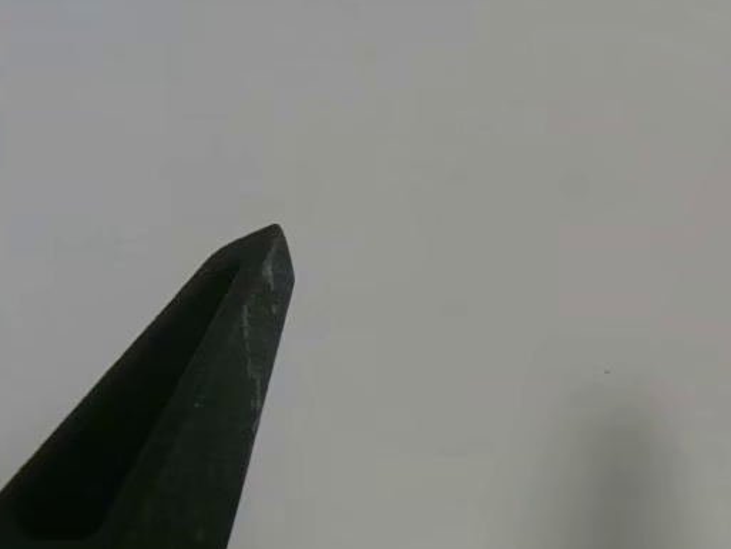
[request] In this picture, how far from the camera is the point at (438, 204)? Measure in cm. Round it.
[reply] About 24 cm
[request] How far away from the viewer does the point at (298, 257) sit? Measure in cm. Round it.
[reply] About 24 cm
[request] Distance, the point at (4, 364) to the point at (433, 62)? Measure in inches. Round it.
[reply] About 6 in
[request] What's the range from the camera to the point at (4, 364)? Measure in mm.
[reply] About 238 mm
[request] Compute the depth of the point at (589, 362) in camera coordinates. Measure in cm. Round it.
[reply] About 21 cm
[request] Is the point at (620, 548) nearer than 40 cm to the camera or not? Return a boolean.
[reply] True
